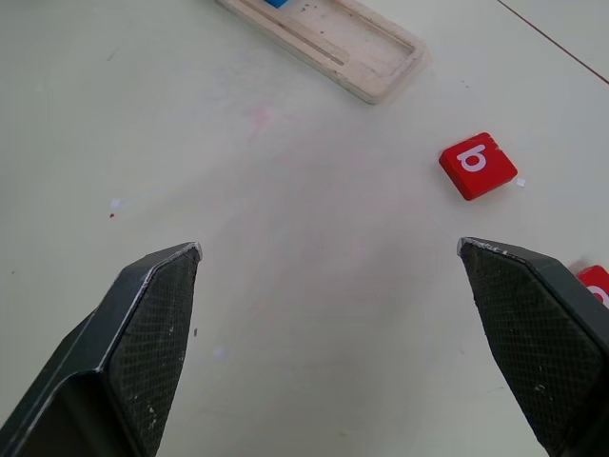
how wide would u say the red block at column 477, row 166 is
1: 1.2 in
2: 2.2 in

1

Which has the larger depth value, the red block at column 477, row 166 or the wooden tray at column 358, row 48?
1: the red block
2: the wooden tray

2

